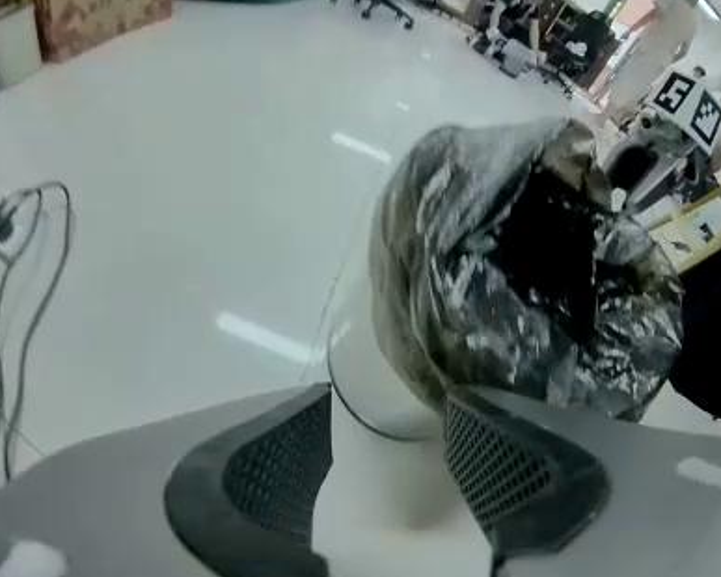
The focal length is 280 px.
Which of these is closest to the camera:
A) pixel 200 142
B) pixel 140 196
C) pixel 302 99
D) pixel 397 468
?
pixel 397 468

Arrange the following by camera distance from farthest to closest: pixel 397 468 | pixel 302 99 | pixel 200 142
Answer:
pixel 302 99 → pixel 200 142 → pixel 397 468

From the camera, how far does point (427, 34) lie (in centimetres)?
175.5

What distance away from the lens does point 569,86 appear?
2546 mm

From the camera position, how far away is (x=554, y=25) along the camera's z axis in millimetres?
2231

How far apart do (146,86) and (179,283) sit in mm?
671

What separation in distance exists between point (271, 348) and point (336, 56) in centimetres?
119.7

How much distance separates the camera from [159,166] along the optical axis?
47.7cm

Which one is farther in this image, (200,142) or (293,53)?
(293,53)

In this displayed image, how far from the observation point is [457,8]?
279.2cm

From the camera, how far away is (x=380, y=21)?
5.114ft

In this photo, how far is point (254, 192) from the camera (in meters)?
0.51

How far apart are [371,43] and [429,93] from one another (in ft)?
1.86

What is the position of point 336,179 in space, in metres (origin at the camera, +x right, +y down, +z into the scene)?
(-0.056, -0.239, 0.589)

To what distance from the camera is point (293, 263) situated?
1.532ft

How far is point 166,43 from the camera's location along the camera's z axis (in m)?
0.71

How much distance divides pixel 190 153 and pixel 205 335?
401 millimetres

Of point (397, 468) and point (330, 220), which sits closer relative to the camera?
point (397, 468)

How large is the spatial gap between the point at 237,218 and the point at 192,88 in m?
0.52

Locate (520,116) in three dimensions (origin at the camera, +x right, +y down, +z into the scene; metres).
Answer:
(0.911, -0.972, 1.276)

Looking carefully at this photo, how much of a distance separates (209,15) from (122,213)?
4.349ft

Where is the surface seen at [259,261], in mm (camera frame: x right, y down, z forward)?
(-166, -42, 452)

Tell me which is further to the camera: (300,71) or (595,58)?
(595,58)
